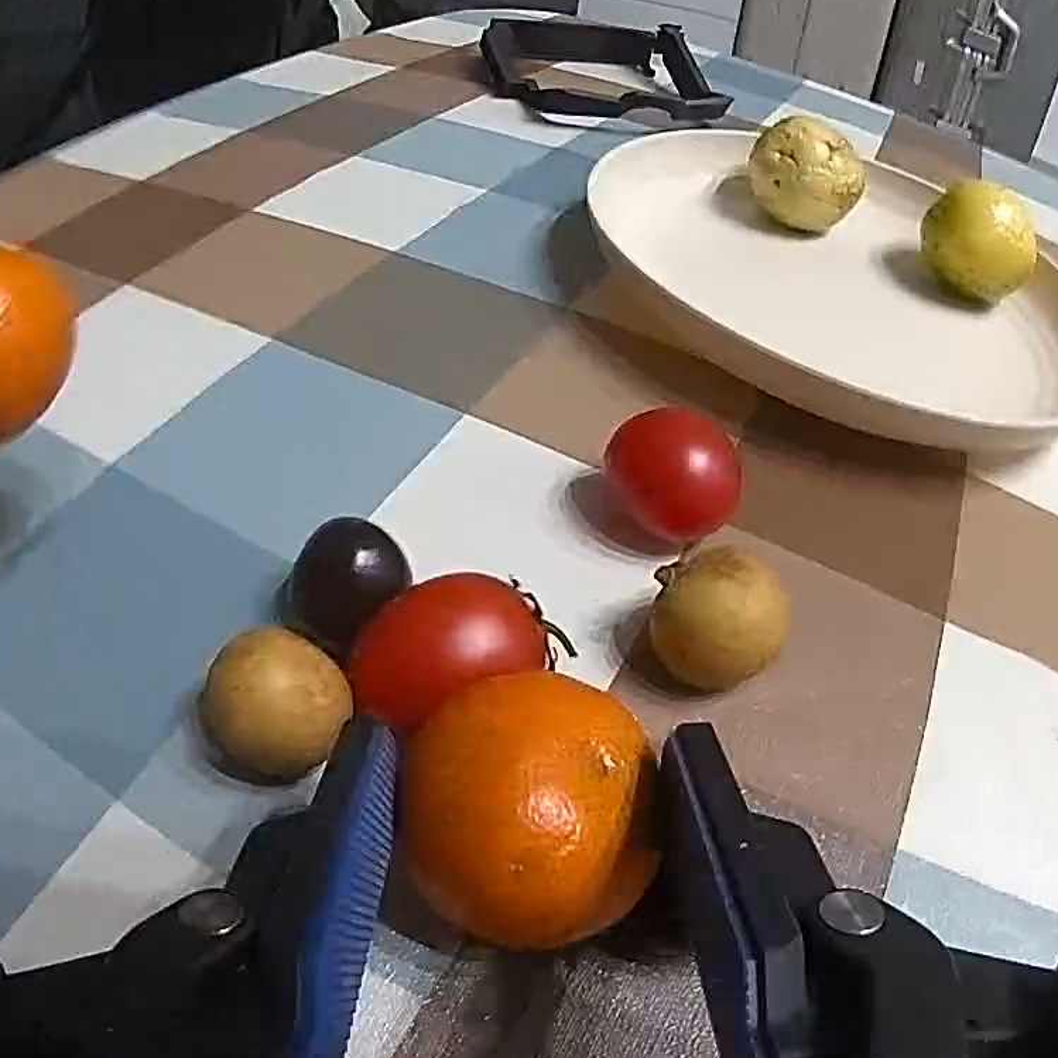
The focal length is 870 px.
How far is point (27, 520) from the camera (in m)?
0.186
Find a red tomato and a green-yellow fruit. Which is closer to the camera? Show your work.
Red tomato: at (670, 464), depth ≈ 18.6 cm
Green-yellow fruit: at (976, 240), depth ≈ 27.7 cm
Comparison: 18.6 < 27.7
Closer: red tomato
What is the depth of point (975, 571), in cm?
20.6
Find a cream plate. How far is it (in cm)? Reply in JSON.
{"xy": [842, 324], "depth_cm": 27.9}
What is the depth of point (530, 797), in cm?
11.3
